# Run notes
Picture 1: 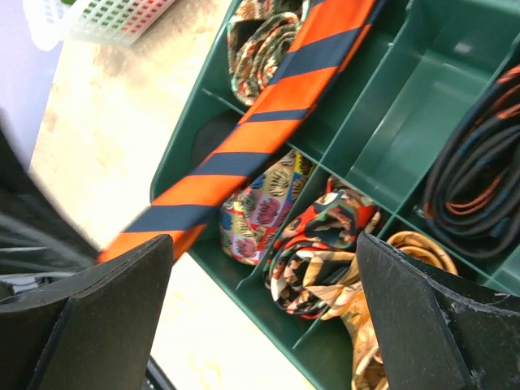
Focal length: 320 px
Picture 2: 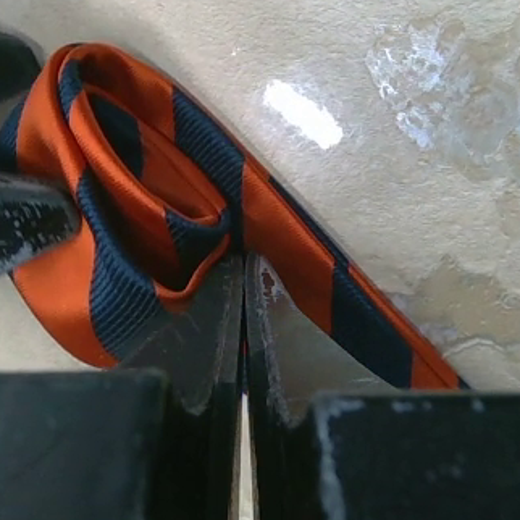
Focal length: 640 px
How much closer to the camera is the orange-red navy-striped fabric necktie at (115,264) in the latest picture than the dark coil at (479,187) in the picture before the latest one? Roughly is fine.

6cm

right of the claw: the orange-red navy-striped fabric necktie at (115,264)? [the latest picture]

No

